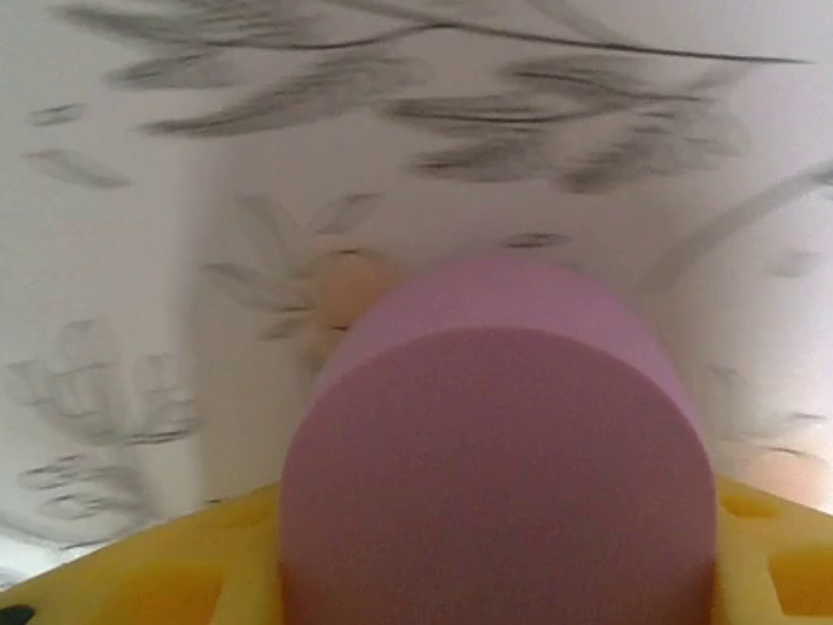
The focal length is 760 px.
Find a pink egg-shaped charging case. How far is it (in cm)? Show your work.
Position in the image: (499, 513)
Endpoints: (283, 479), (711, 479)
Size in pixels = 711 - 283 = 428 px
True size: about 3.6 cm
Depth = focal length * true size / size in pixels = 760 * 3.6 / 428 = 6.4 cm
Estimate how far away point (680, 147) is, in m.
0.084
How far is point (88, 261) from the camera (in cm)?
8.6
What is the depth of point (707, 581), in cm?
6.6
